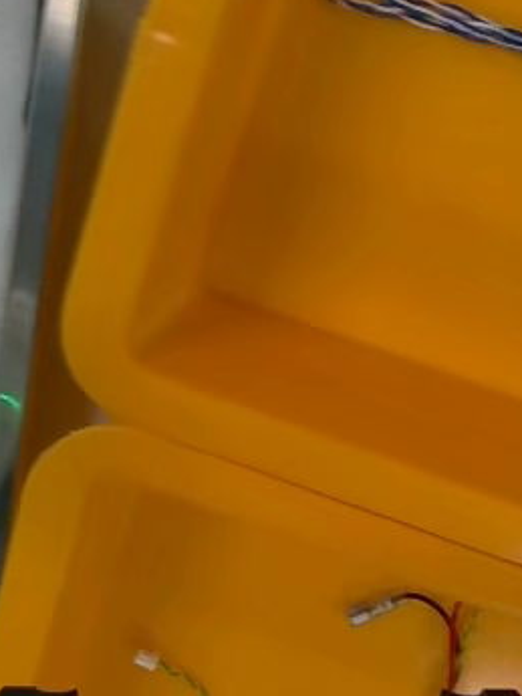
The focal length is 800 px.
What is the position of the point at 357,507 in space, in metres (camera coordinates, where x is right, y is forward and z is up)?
(0.024, 0.200, -0.040)

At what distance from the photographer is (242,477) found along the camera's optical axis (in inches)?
7.91

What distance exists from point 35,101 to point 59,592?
0.136 metres

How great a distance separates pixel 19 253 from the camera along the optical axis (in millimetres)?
235

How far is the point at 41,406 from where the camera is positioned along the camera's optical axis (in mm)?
273

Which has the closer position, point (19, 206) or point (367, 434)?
point (367, 434)

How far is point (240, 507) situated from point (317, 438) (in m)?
0.027

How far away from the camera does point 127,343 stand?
0.646ft

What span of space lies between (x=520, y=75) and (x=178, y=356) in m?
0.124

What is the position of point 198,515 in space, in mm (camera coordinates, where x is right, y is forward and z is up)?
(-22, 282, -59)

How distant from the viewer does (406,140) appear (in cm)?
23.1

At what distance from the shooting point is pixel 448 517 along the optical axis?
198 millimetres

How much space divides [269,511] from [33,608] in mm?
75

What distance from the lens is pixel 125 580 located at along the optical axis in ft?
0.966

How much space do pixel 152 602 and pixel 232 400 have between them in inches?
5.16

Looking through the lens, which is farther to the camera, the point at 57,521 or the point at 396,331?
the point at 396,331

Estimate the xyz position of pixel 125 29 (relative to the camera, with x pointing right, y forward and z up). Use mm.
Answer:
(-40, 233, 95)

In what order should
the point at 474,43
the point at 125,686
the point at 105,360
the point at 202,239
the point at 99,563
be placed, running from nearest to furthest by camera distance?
the point at 105,360, the point at 474,43, the point at 202,239, the point at 99,563, the point at 125,686

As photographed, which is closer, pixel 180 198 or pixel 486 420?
pixel 180 198

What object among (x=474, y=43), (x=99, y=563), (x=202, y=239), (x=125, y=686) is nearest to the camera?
(x=474, y=43)

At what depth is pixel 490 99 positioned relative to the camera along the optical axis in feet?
0.736

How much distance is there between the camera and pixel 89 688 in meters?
0.312

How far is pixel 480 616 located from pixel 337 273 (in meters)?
0.131
